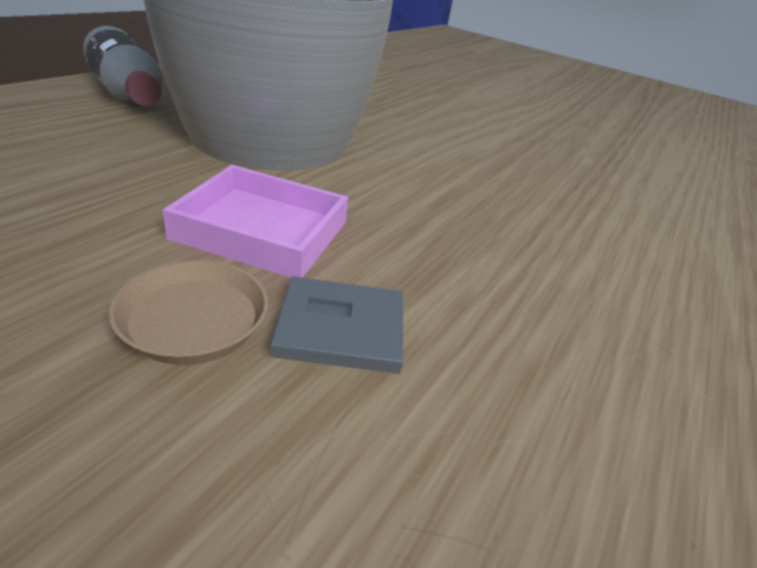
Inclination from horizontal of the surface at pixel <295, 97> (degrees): 79
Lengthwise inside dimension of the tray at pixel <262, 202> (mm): 90
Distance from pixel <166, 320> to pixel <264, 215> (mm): 126
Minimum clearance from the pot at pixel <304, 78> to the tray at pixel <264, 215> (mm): 38
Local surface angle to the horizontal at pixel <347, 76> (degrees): 83
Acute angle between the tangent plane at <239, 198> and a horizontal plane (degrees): 0
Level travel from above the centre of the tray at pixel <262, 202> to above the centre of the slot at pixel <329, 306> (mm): 106
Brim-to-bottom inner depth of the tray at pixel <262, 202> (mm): 18
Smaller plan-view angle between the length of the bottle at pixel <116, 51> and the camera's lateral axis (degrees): 55
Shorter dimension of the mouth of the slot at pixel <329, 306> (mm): 13
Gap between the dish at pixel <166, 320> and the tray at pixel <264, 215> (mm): 22
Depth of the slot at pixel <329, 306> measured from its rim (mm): 4
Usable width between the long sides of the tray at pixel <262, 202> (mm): 76
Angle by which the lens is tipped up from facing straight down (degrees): 53
